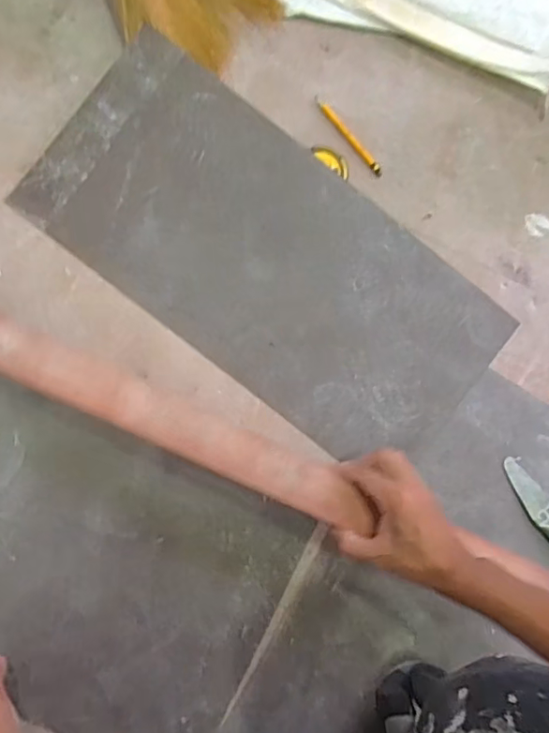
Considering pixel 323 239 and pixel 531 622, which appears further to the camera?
pixel 323 239

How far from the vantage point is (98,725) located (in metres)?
0.546

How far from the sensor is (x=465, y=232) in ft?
2.238

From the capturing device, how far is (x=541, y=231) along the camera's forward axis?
692mm

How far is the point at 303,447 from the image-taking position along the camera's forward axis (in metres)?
0.622

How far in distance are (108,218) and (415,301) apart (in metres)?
0.363

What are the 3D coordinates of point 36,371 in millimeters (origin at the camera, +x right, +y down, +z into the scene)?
(-236, 5, 528)

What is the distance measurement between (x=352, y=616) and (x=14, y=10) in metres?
0.793

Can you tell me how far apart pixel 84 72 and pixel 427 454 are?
601mm

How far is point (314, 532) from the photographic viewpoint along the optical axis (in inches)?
23.84

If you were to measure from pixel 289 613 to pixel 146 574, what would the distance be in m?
0.165

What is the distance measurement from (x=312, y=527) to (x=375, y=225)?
35.2 cm

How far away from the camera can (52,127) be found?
0.610m

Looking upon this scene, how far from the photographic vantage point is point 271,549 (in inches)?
23.60

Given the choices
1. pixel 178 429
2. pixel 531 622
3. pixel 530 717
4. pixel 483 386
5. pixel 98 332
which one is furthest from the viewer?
pixel 483 386

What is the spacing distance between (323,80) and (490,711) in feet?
2.186

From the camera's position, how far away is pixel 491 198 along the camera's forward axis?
2.272ft

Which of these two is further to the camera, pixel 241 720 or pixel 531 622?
pixel 241 720

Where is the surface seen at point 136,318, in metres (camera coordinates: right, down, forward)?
(-0.157, -0.055, 0.606)

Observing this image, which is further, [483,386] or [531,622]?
[483,386]

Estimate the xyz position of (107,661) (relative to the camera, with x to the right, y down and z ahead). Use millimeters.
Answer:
(-174, 307, 553)

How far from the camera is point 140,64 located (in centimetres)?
59.9

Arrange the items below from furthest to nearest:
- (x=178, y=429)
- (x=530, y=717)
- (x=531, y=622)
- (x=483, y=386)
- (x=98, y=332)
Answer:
(x=483, y=386)
(x=98, y=332)
(x=178, y=429)
(x=531, y=622)
(x=530, y=717)
